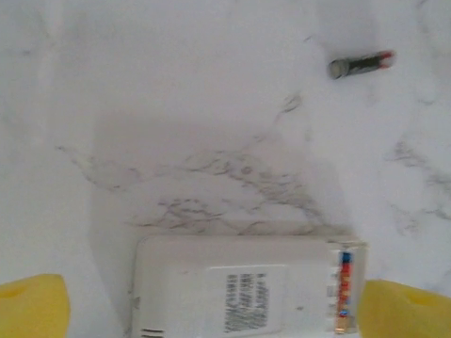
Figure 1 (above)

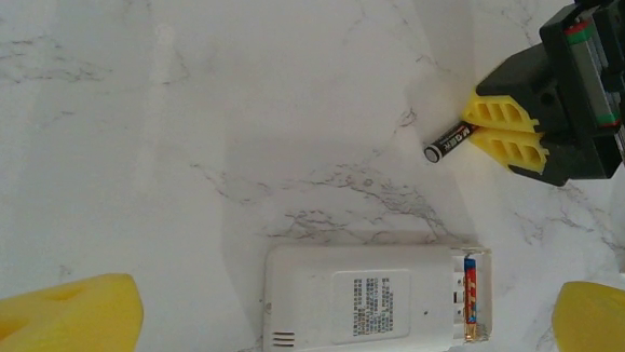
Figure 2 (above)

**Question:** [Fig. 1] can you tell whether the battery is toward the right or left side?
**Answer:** Right.

